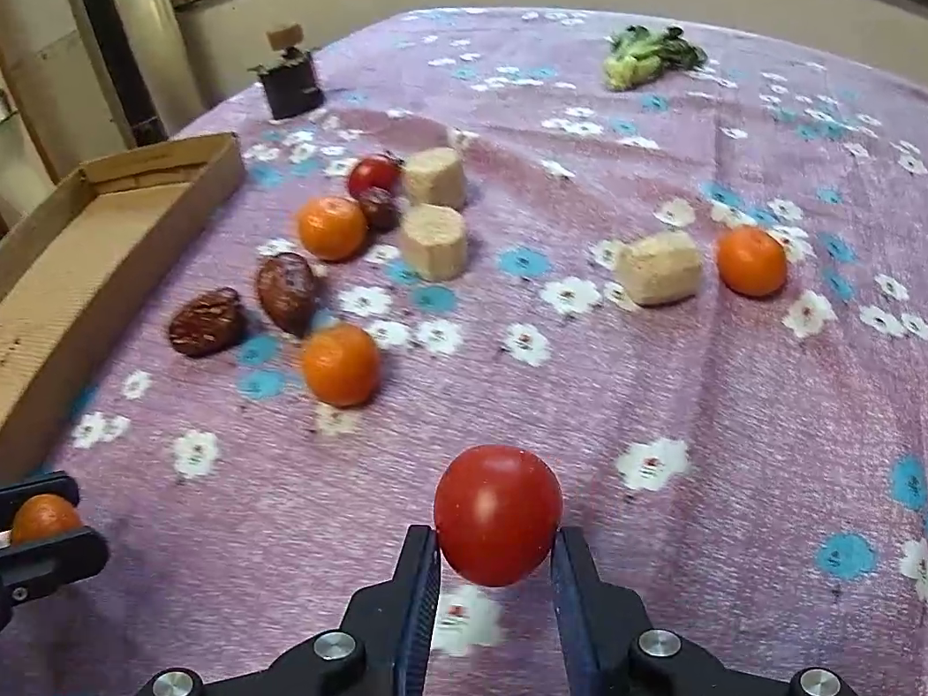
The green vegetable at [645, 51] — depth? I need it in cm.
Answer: 40.1
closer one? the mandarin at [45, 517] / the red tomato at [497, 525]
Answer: red tomato
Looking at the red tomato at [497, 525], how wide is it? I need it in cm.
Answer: 2.9
